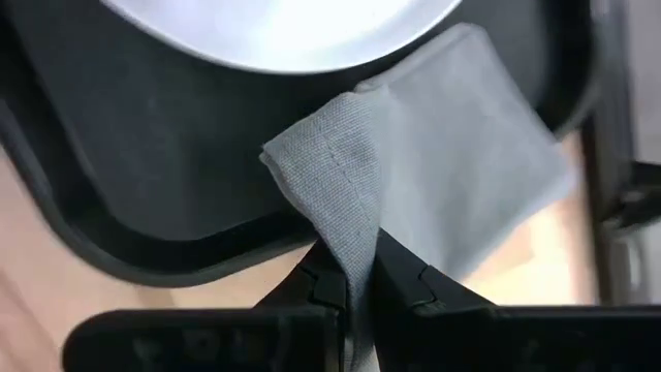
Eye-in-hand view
quick check: the surface at x=77, y=195 or the surface at x=336, y=285 closer to cam? Answer: the surface at x=336, y=285
Which sits further from the lens, the surface at x=155, y=160 or the surface at x=597, y=195? Answer: the surface at x=597, y=195
Which of the surface at x=111, y=204 and the surface at x=612, y=63 is at the front, depth-wise? Answer: the surface at x=111, y=204
depth of the grey napkin at x=453, y=164 Answer: 20.7 cm
